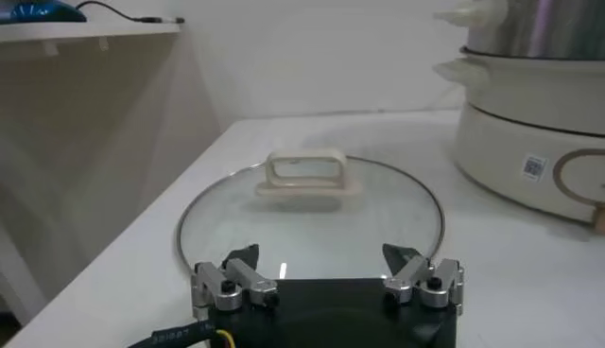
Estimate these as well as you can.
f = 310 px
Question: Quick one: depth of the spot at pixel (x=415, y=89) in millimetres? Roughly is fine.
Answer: 653 mm

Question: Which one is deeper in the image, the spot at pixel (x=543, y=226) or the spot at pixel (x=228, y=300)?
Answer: the spot at pixel (x=543, y=226)

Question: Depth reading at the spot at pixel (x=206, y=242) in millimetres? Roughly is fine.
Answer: 309 mm

